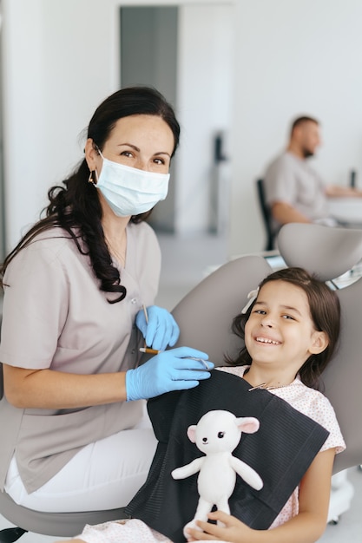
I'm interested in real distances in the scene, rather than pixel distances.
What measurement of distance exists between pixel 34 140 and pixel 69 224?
135 inches

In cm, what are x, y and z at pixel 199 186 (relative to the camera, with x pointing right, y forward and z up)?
(17, 618, 78)

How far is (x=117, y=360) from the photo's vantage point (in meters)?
1.30

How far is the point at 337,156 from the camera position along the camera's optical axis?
4.36 meters

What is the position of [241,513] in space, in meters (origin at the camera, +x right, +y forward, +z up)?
(0.09, 1.02, -0.37)

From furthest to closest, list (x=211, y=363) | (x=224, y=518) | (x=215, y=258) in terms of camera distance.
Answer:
(x=215, y=258)
(x=211, y=363)
(x=224, y=518)

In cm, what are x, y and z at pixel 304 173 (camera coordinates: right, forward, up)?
(71, 388, 56)

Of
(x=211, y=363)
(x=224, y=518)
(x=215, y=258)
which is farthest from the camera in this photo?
(x=215, y=258)

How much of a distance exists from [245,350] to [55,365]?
0.36 meters

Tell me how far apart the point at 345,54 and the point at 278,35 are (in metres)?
0.43

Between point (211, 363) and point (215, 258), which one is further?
point (215, 258)

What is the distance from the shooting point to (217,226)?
6320mm

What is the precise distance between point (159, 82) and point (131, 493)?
5.05 metres

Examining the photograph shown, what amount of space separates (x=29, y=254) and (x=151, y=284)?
13.2 inches

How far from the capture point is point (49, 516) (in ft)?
3.86

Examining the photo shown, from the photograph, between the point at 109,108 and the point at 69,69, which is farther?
the point at 69,69

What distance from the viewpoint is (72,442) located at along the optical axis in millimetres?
1229

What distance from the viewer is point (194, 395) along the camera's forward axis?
3.95ft

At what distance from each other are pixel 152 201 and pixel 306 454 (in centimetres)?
58

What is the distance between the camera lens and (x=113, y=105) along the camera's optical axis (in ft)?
4.14

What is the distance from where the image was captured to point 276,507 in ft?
3.37

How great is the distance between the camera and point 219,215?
6.29 m

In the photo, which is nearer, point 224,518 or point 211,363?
point 224,518
